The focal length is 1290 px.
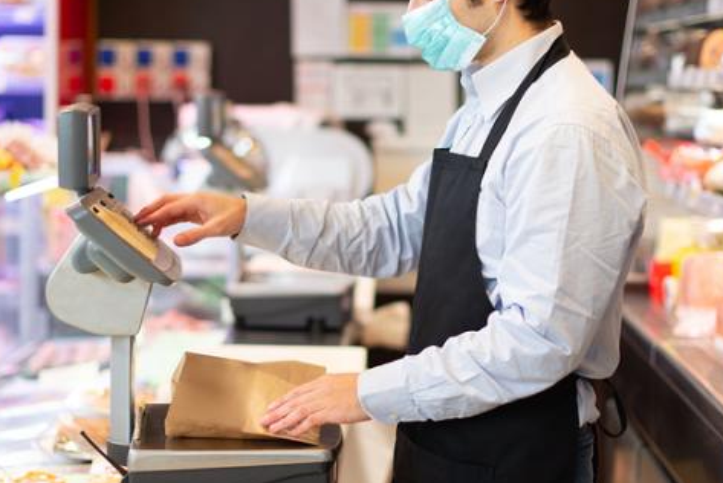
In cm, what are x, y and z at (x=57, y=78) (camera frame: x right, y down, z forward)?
(-146, -78, 621)

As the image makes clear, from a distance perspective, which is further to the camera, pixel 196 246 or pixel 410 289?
pixel 410 289

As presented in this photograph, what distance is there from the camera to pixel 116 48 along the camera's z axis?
279 inches

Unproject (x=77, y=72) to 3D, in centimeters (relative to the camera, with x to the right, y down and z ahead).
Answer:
(-149, -88, 674)

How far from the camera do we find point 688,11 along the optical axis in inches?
159

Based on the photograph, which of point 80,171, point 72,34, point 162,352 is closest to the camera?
point 80,171

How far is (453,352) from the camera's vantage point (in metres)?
1.99

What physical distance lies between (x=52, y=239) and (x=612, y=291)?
10.4 feet

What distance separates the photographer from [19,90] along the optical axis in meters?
6.42

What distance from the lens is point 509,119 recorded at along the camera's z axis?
7.02ft

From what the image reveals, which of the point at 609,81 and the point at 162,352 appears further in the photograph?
the point at 609,81

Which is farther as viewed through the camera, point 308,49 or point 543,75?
point 308,49

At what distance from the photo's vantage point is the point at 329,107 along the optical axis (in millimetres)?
7223

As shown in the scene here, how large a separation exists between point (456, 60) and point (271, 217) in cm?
47

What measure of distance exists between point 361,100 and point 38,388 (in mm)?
4217

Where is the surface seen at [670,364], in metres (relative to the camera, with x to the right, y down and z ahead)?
(0.79, 0.32, 3.30)

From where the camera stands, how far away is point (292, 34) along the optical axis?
7.17 m

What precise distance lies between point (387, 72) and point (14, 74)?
209 cm

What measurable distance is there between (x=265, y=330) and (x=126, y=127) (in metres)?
3.57

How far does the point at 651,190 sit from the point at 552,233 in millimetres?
2978

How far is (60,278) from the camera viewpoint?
6.90 ft

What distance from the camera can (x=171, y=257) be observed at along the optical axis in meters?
2.10

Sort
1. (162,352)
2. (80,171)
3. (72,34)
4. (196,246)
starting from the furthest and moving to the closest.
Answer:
(72,34), (196,246), (162,352), (80,171)
